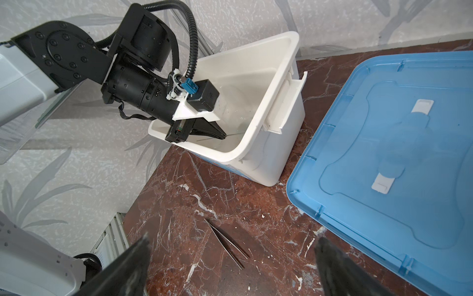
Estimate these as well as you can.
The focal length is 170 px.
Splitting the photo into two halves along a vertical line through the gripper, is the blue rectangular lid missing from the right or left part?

Left

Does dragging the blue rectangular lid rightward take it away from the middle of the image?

Yes

